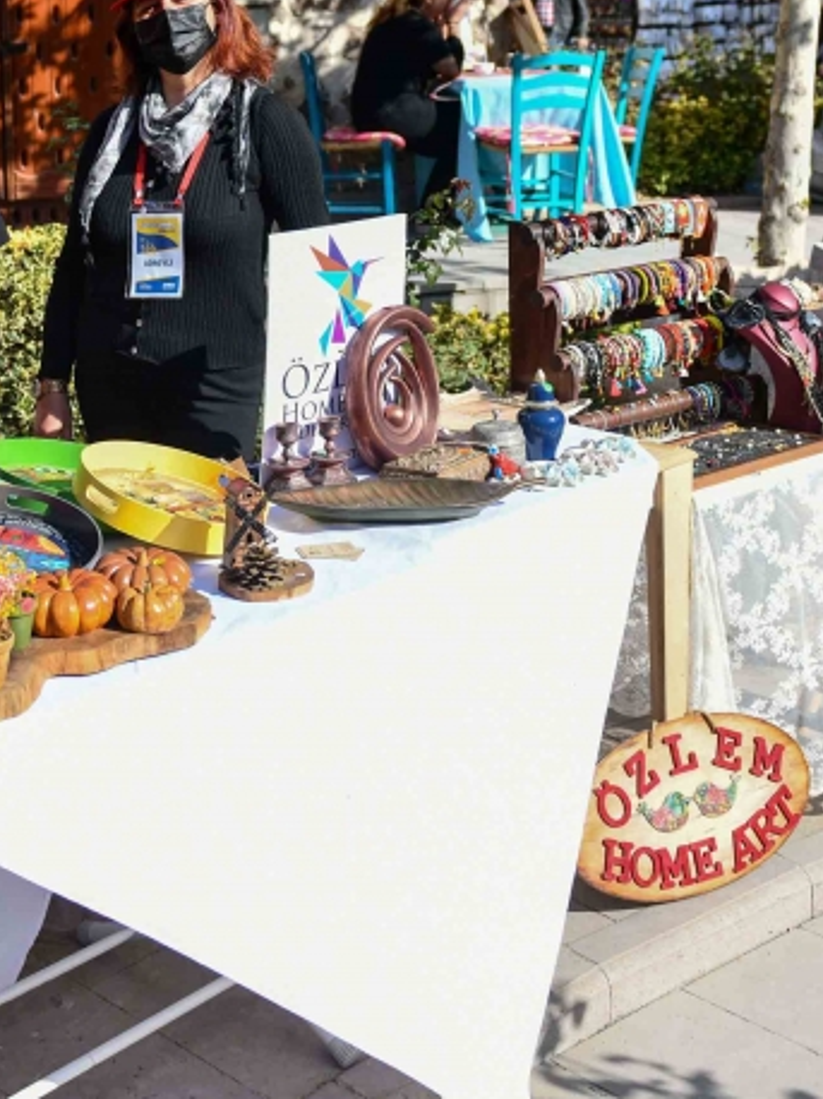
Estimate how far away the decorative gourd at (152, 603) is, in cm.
285.7
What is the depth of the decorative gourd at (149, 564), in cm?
296.3
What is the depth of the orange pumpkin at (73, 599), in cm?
281.2
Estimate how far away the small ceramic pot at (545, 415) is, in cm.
367.8
